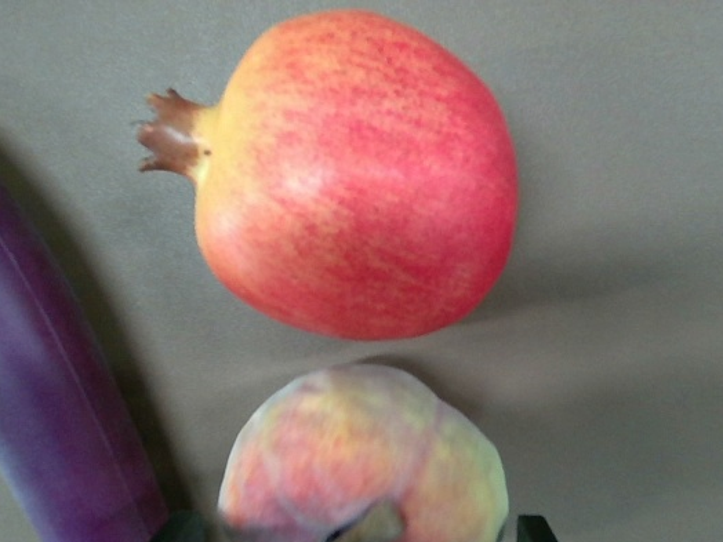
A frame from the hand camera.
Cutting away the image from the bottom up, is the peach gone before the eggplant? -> Yes.
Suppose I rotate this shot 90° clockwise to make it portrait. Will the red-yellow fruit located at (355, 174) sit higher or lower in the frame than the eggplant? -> Lower.
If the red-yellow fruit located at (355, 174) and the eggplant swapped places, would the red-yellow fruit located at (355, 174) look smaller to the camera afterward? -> Yes.
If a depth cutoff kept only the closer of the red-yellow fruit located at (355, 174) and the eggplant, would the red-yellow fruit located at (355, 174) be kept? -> Yes.
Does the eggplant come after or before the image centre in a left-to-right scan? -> Before.
